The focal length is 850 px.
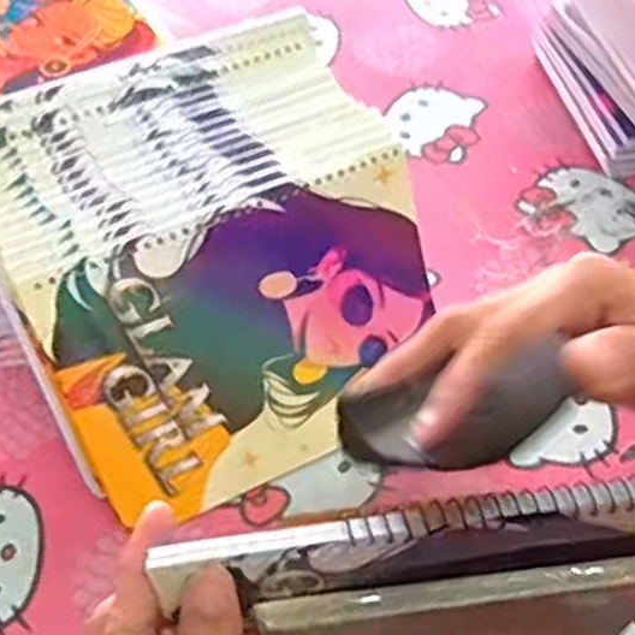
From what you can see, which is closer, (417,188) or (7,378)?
(7,378)

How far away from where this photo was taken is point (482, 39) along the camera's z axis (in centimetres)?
69.6

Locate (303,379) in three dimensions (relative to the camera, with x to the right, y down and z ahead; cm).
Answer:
(-0.7, 3.3, 44.9)

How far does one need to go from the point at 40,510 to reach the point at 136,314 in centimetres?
12.5

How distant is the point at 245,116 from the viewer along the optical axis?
443mm

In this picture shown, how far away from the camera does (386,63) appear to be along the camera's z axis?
2.228 ft

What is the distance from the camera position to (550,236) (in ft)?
1.830

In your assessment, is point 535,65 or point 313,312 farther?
point 535,65

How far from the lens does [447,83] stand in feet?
2.172

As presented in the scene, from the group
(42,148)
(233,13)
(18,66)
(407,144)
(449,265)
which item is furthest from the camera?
(233,13)

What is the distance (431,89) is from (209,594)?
1.577 ft

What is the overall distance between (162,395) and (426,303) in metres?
0.151

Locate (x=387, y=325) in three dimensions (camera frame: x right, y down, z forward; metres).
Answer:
(0.038, 0.005, 0.463)

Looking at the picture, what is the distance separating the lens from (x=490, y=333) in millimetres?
269

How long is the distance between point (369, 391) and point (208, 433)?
153 millimetres

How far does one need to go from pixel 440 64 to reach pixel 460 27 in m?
0.056

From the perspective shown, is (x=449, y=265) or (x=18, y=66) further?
(x=449, y=265)

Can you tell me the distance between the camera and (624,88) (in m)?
0.578

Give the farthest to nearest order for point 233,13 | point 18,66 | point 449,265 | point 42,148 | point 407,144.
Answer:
1. point 233,13
2. point 407,144
3. point 449,265
4. point 18,66
5. point 42,148

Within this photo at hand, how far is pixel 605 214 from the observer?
57.2cm

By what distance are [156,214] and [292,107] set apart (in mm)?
97

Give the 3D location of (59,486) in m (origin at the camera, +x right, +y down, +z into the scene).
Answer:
(-0.137, 0.090, 0.451)

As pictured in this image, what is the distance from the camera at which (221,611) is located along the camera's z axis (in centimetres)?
27.0
